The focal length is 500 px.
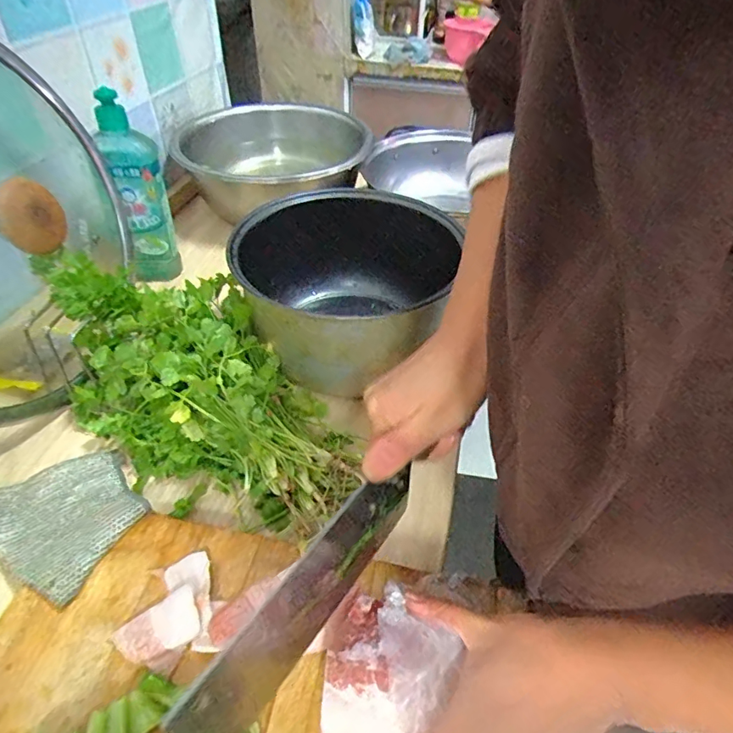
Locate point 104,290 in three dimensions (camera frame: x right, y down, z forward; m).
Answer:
(-0.230, -0.067, 0.438)

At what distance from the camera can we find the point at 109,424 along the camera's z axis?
1.447ft

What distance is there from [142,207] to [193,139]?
8.51 inches

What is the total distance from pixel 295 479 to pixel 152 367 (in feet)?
0.555

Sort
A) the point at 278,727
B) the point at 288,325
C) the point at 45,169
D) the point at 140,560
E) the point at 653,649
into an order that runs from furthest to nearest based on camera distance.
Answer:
the point at 45,169
the point at 288,325
the point at 140,560
the point at 278,727
the point at 653,649

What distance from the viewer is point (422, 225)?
0.629m

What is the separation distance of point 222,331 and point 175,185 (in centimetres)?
41.4

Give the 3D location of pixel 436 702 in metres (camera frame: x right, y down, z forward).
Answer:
(0.037, 0.176, 0.261)

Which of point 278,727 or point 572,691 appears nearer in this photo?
point 572,691

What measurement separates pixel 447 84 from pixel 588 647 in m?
1.589

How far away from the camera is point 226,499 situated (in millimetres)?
424

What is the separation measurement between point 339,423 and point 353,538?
0.154m

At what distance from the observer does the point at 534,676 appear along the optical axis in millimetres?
254

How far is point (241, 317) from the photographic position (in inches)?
18.40

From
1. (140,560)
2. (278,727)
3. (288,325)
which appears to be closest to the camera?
(278,727)

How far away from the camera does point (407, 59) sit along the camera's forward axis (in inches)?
57.51

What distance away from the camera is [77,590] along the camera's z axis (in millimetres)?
343

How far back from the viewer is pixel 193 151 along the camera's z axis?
2.360 ft

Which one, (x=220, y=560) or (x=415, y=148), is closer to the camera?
(x=220, y=560)

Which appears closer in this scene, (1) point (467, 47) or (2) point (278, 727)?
(2) point (278, 727)

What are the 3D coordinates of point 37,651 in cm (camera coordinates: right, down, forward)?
(-21.0, 18.2, 31.9)

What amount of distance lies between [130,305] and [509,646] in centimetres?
42.0

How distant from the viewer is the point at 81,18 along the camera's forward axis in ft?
1.808
